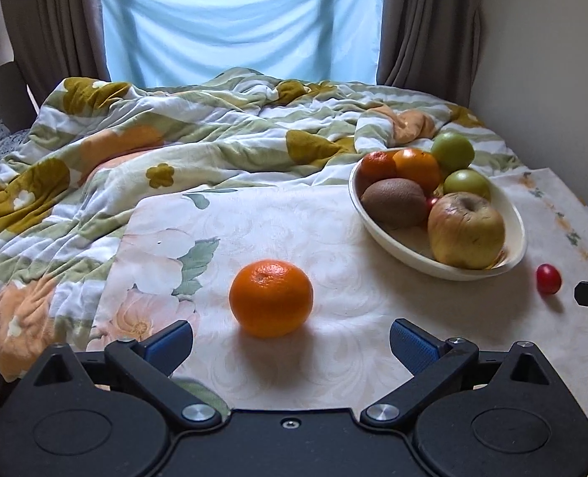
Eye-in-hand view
Is the surface at <506, 234> less than 450 mm from the camera?
=> Yes
Is the surface at <302, 230> less than 520 mm from the camera?
=> Yes
Is the surface at <498, 216> less than 96 mm from the camera?
=> No
Is the surface at <109, 179> less than 980 mm from the camera?
=> Yes
Is the surface at <243, 355> less than 400 mm from the camera?
=> Yes
